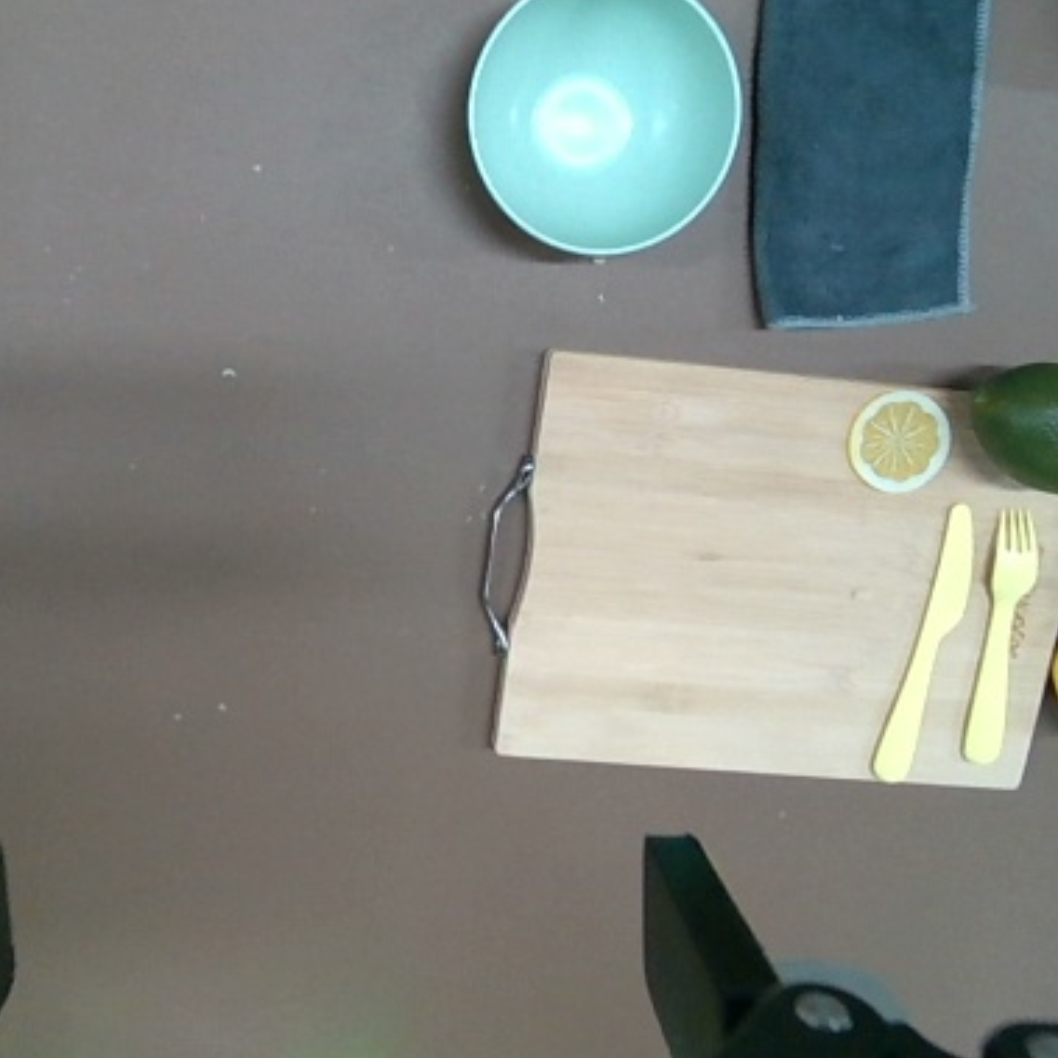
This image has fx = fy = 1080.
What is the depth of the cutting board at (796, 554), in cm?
64.7
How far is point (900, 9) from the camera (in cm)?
56.3
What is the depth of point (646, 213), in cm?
54.4
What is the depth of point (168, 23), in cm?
54.1
